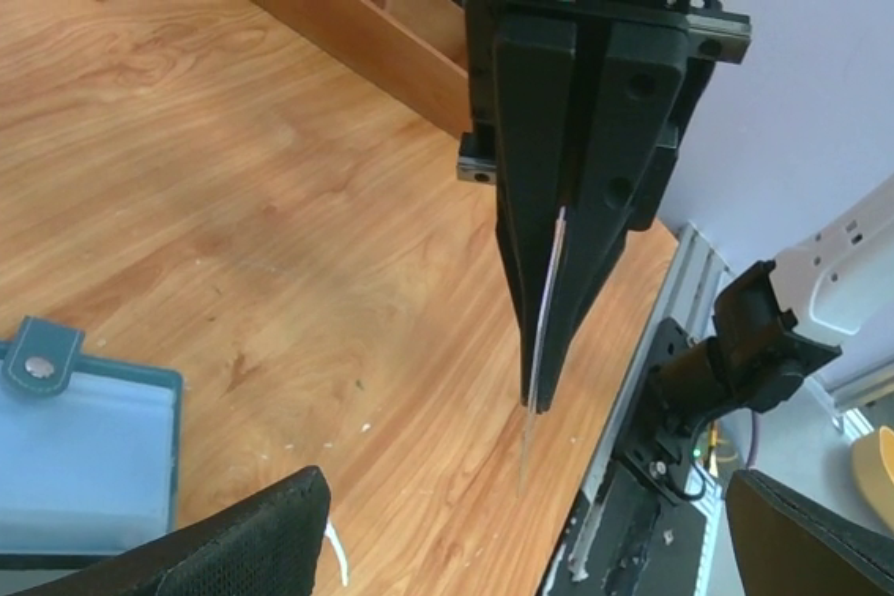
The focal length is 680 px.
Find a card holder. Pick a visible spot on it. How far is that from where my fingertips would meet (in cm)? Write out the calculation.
Where the fingertips would meet: pixel (527, 470), depth ≈ 14.9 cm
Card holder: pixel (14, 434), depth ≈ 25.1 cm
Forward = object depth - fingertip depth = 25.1 - 14.9 = 10.2 cm
Right of the fingertips ≈ -19.1 cm
Down from the fingertips ≈ 0.0 cm
Straight-line distance = √(forward² + right² + down²) = √(10.2² + (-19.1)² + 0.0²) = 21.7 cm
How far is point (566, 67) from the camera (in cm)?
17.8
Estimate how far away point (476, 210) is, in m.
0.531
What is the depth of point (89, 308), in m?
0.299
